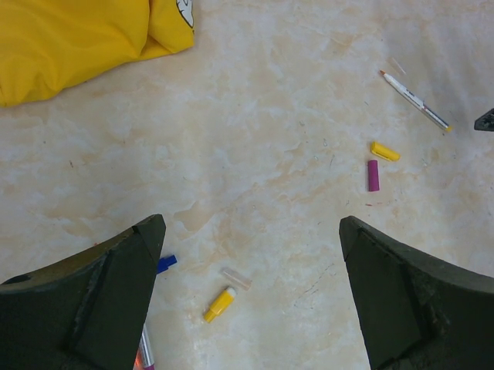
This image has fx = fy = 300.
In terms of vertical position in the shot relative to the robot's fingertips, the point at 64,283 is further down.
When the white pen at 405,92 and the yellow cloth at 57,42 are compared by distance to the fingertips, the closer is the yellow cloth.
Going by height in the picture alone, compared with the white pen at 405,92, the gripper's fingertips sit lower.
